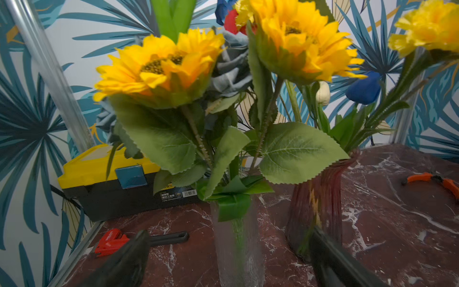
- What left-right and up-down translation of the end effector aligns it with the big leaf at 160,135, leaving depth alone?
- left by 0.062 metres / up by 0.028 metres
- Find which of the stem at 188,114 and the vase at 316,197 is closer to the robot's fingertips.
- the stem
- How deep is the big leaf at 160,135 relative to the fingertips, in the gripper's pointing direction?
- 0.071 metres
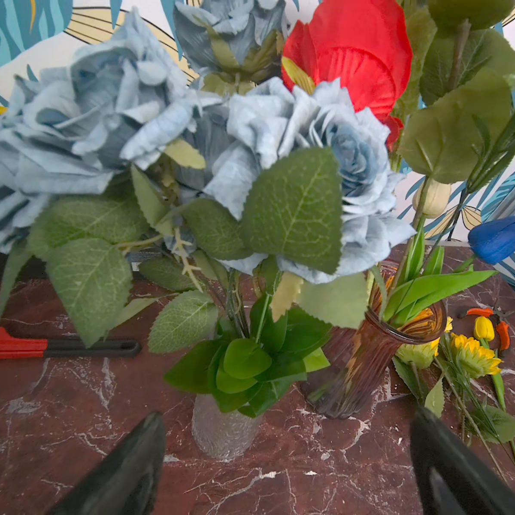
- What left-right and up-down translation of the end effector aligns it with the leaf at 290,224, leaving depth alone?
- right by 0.001 metres / up by 0.056 metres
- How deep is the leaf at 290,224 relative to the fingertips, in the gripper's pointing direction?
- 0.022 metres
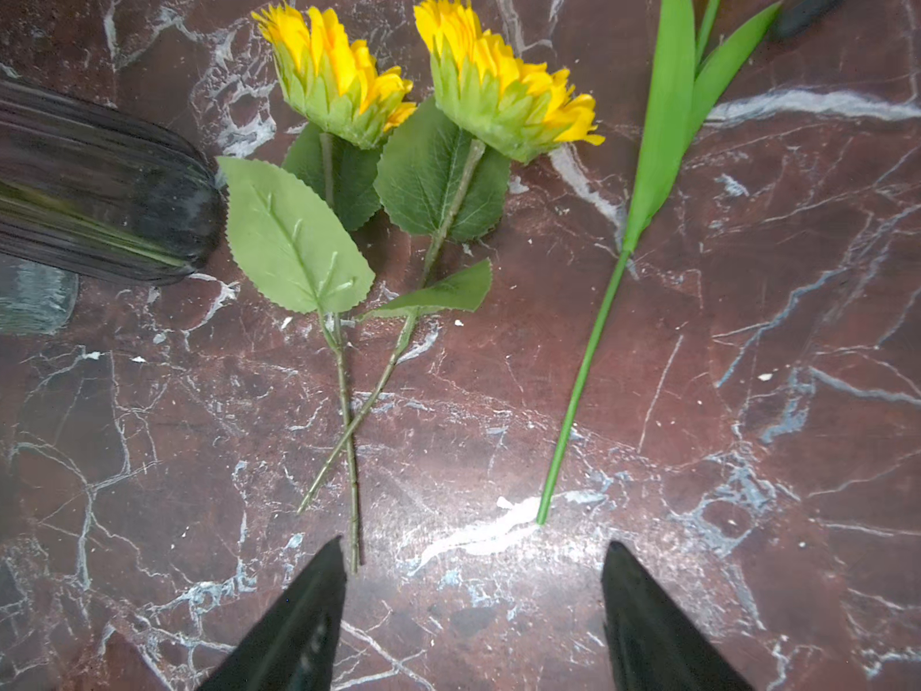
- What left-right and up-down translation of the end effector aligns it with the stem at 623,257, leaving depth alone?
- right by 0.078 metres / up by 0.034 metres
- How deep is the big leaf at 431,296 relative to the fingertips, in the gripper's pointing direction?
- 0.130 metres
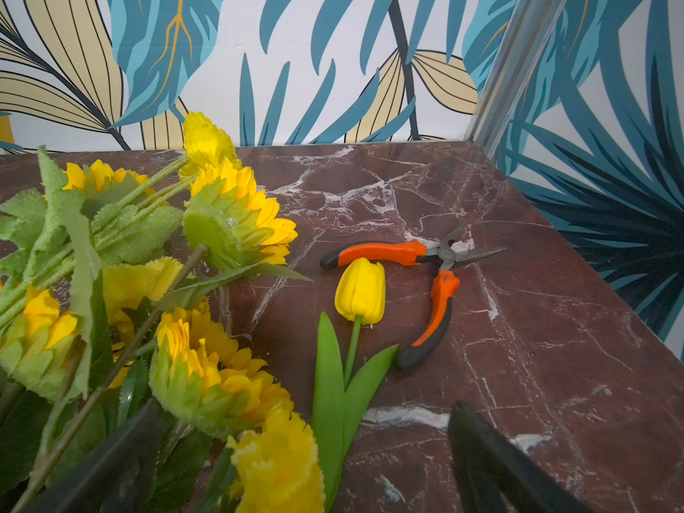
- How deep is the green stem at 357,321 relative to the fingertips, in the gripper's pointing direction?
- 0.099 metres
